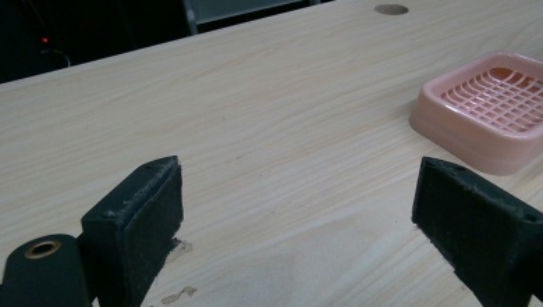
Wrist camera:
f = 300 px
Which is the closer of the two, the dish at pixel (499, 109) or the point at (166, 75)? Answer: Looks like the dish at pixel (499, 109).
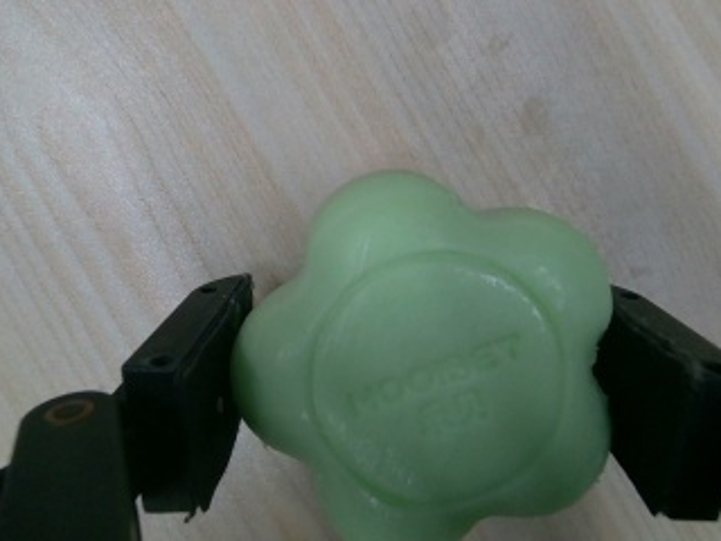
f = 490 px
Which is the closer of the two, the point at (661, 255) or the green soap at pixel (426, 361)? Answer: Looks like the green soap at pixel (426, 361).
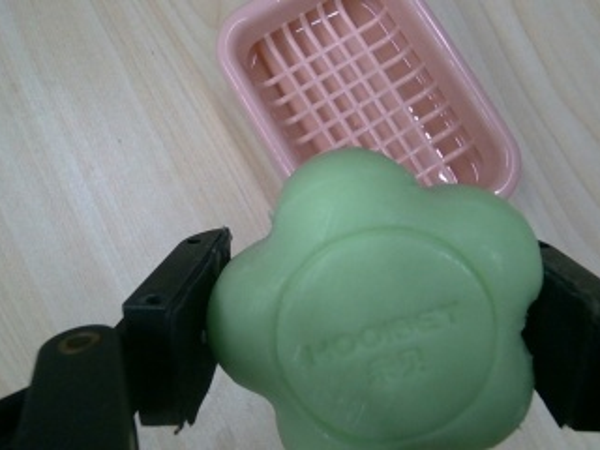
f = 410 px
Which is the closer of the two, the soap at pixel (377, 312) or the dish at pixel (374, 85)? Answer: Looks like the soap.
